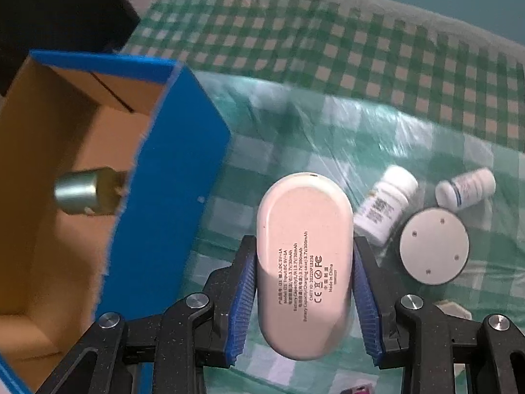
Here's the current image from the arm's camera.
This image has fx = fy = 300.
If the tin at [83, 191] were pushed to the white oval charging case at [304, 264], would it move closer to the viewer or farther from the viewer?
closer

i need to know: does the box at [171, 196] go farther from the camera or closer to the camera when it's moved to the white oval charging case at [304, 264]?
closer

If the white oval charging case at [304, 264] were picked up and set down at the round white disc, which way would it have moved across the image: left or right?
right

